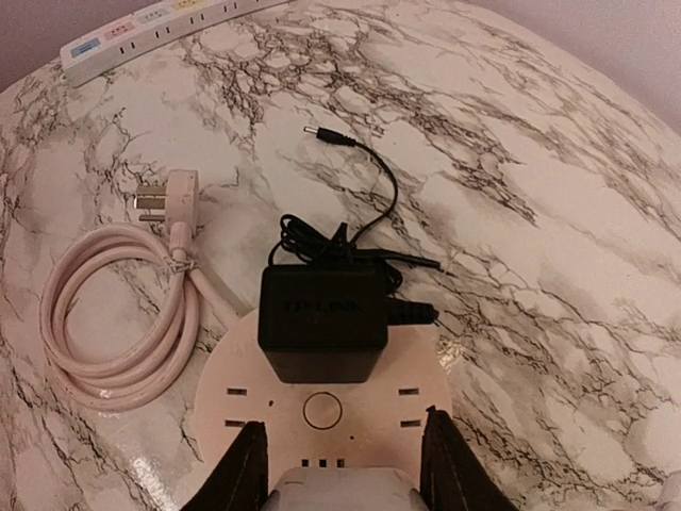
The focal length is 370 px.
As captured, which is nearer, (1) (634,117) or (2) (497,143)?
(2) (497,143)

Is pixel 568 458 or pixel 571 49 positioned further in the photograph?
pixel 571 49

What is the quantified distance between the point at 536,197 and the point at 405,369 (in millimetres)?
164

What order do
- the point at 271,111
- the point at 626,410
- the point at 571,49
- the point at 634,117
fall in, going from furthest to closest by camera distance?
the point at 571,49, the point at 634,117, the point at 271,111, the point at 626,410

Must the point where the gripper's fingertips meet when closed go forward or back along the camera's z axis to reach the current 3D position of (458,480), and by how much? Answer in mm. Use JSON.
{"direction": "back", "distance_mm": 32}

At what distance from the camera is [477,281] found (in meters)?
0.190

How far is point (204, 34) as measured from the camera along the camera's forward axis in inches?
13.47

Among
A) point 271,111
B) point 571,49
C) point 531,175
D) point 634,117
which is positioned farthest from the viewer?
point 571,49

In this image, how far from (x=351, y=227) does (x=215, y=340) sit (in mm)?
96

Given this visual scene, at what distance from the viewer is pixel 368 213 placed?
21.2 centimetres

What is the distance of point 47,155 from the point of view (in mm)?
244

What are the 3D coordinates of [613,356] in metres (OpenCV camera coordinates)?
(0.164, 0.060, 0.165)

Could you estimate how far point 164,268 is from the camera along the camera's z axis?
0.625 ft

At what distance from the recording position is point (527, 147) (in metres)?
0.250

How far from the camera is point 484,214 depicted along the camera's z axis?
21.4 cm

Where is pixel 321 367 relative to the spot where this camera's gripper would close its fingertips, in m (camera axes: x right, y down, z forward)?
(-0.004, -0.017, 0.015)

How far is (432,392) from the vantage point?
13.2cm

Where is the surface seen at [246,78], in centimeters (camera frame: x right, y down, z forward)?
(-7.4, -15.0, 28.8)

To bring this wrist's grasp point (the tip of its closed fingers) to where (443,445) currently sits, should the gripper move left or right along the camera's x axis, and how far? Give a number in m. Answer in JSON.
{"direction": "right", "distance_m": 0.025}

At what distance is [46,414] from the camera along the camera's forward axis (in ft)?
0.468

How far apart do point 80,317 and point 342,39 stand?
1.091 feet

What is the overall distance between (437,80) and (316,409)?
0.285 metres

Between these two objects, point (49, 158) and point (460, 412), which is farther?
point (49, 158)

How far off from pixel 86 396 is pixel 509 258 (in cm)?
24.3

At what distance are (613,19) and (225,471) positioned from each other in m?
0.552

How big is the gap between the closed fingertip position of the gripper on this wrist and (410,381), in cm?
5.0

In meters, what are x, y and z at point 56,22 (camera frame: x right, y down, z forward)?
(-0.413, -0.344, 0.366)
